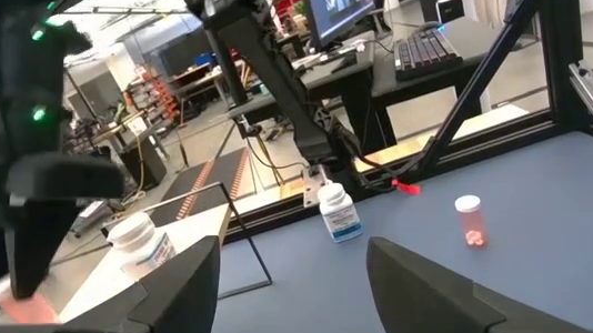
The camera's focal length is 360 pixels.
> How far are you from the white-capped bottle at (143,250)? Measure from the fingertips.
approximately 0.247 meters
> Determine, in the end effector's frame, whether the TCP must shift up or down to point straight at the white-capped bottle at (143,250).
down
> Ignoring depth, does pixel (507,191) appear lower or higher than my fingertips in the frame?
higher
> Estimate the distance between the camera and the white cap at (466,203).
approximately 0.425 meters
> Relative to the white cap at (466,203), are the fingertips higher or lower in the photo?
lower
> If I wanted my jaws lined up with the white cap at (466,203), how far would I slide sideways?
0.232 meters to the right
